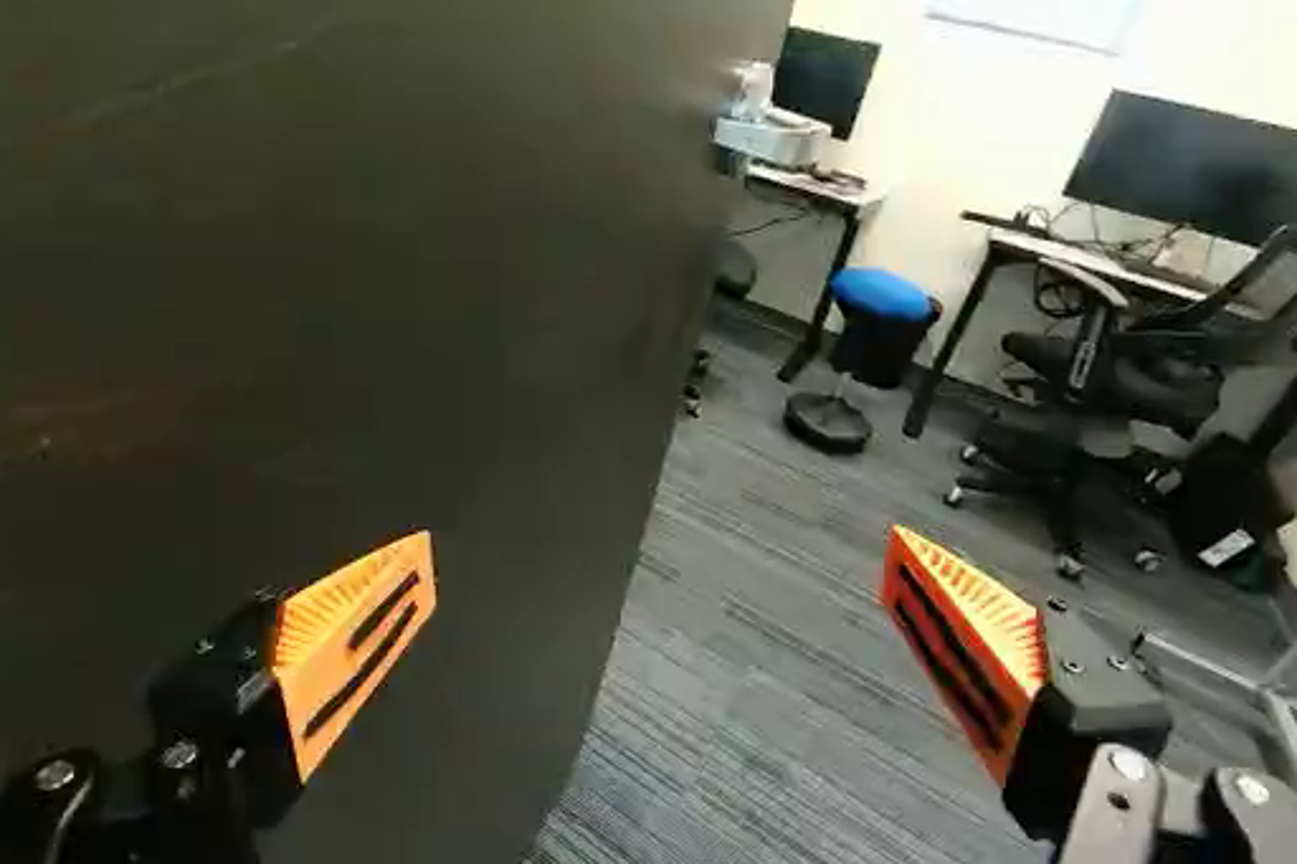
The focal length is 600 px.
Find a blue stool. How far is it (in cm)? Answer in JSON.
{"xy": [887, 312], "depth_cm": 183.4}
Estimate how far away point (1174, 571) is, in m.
1.92
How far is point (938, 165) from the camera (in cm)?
251.7
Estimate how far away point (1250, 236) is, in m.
1.94
